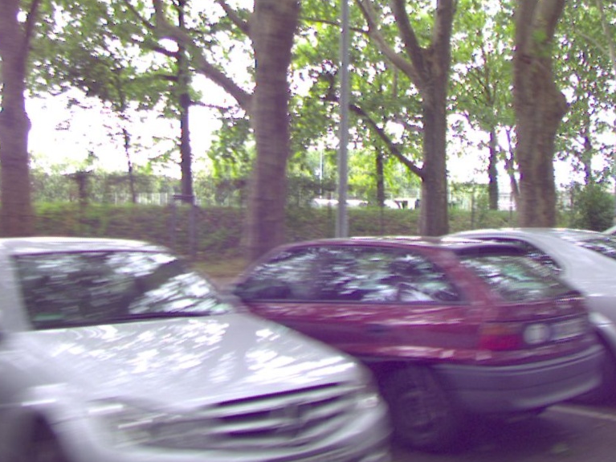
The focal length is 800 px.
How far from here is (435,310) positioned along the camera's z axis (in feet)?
17.7

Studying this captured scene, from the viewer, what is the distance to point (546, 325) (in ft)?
18.3

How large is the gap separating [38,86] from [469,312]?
22.3 metres

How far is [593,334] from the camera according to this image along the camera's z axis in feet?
19.6

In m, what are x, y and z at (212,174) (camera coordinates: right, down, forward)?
(-2.43, -1.37, 19.99)

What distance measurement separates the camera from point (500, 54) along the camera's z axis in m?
15.5

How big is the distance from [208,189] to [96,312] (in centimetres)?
1447

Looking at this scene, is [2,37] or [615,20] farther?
[615,20]

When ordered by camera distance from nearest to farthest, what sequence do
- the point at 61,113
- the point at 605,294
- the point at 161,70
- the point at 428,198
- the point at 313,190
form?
1. the point at 605,294
2. the point at 313,190
3. the point at 428,198
4. the point at 61,113
5. the point at 161,70

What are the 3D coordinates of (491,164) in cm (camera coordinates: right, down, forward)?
(982, -352, 4466)

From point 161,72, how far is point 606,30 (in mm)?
22949

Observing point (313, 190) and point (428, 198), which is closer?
point (313, 190)

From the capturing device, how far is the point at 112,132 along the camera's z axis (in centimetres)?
2665

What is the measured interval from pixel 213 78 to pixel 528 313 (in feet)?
53.6

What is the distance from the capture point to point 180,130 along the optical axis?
32.5 meters

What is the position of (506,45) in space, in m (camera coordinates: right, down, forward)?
(3.67, -3.34, 15.34)

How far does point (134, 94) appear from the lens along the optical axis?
29.3 m

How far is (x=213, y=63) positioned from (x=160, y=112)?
745 centimetres

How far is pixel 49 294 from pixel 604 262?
4.65m

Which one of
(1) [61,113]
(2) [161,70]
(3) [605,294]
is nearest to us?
(3) [605,294]

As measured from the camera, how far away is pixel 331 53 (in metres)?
25.7

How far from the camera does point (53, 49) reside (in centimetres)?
2599

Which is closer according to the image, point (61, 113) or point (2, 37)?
point (2, 37)
